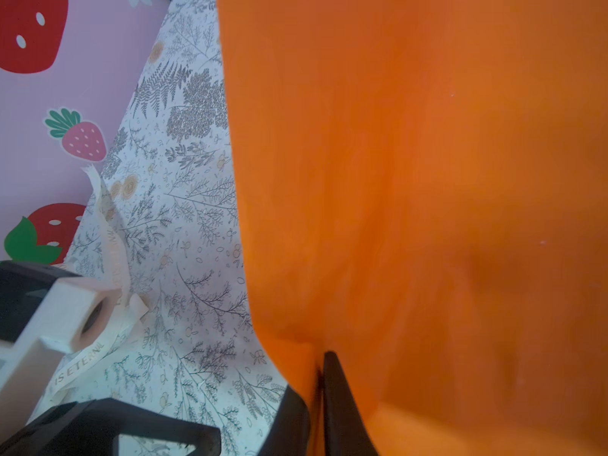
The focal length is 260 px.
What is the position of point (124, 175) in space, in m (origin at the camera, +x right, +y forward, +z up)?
(-0.283, 0.421, 0.079)

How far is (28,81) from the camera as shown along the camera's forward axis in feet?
1.37

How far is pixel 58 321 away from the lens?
0.358ft

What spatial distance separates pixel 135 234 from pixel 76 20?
0.37 meters

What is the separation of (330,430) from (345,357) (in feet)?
0.43

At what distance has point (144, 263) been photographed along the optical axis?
34.3 centimetres

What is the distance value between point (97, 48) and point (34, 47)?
83 mm

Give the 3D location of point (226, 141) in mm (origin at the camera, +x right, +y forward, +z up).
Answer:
(-93, 314, 98)

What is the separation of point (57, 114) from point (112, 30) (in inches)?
6.79

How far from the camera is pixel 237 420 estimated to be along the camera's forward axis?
226 mm

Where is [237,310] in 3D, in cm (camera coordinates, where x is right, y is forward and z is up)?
(-6.3, 25.2, -7.4)

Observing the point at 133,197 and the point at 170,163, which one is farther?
the point at 133,197

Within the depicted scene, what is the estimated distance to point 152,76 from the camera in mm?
451

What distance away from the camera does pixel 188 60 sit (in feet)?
1.32

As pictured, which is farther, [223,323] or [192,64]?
[192,64]

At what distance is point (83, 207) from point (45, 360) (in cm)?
51.8

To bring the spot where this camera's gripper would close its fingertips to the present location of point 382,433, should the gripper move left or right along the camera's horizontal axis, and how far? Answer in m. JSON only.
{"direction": "right", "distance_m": 0.047}

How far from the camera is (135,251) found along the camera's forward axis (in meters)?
0.36

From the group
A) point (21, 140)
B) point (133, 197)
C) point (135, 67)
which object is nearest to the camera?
point (133, 197)

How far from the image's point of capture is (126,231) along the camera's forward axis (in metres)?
0.38

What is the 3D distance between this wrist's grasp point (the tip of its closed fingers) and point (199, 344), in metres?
0.21

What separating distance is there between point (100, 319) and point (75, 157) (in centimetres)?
51.5

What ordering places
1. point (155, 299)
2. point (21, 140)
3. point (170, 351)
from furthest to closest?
point (21, 140) → point (155, 299) → point (170, 351)

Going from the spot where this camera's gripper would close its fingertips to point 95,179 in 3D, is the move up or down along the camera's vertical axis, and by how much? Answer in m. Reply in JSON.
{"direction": "up", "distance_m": 0.128}

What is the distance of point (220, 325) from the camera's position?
25.8 centimetres

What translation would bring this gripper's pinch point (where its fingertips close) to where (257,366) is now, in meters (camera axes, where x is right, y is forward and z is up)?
(-0.044, 0.132, -0.064)
